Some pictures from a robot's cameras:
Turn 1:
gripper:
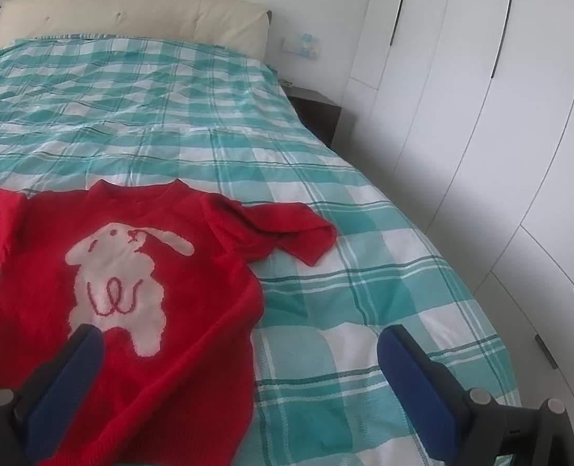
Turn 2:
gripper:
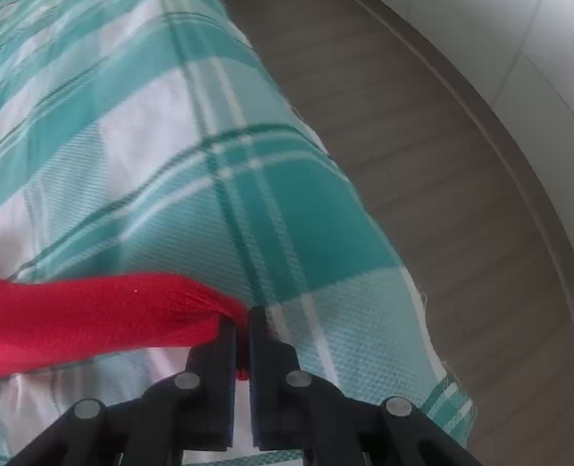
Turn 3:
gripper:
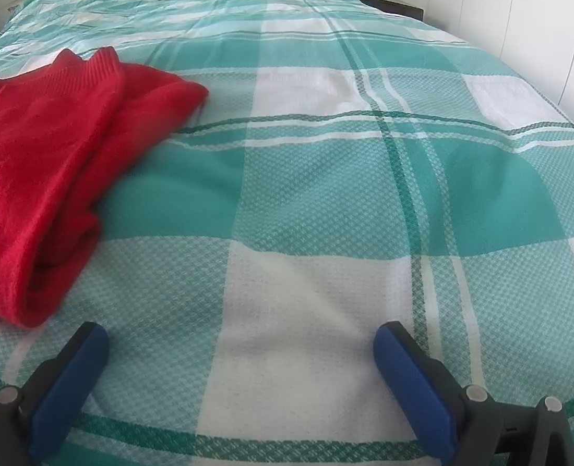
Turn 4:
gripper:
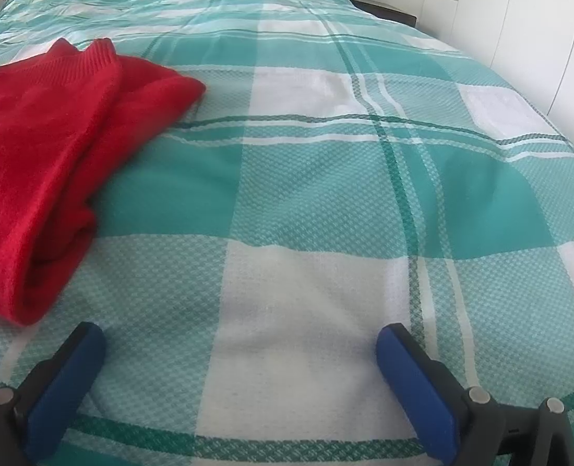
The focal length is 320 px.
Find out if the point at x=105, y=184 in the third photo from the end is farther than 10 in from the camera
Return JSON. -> {"result": false}
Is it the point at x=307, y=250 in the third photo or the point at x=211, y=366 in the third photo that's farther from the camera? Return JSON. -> {"result": "point at x=307, y=250 in the third photo"}
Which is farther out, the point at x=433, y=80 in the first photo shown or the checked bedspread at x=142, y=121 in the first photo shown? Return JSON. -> {"result": "point at x=433, y=80 in the first photo shown"}
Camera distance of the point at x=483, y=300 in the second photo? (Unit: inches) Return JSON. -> {"result_in": 24.1}
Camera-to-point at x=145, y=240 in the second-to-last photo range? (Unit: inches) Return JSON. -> {"result_in": 4.4}
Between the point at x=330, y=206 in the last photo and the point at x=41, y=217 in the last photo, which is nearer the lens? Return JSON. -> {"result": "point at x=41, y=217 in the last photo"}
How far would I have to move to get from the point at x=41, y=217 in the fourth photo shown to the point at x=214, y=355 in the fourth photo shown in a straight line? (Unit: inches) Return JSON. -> {"result_in": 3.1}
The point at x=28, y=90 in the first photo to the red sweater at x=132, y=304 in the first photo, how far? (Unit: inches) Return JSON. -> {"result_in": 48.3}
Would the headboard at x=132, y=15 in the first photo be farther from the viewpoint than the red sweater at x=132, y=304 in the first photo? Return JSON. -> {"result": true}
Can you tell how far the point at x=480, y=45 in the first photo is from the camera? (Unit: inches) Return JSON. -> {"result_in": 38.5}
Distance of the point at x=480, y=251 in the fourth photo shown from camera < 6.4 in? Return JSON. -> {"result": true}
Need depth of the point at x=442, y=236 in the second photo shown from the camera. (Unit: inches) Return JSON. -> {"result_in": 26.1}
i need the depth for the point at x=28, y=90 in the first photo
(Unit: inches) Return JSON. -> {"result_in": 35.0}
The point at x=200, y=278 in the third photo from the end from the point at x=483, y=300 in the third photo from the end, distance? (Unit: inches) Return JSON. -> {"result_in": 26.9}
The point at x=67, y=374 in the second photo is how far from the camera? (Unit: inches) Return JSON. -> {"result_in": 6.6}
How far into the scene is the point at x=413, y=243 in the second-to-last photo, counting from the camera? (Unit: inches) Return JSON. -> {"result_in": 4.8}
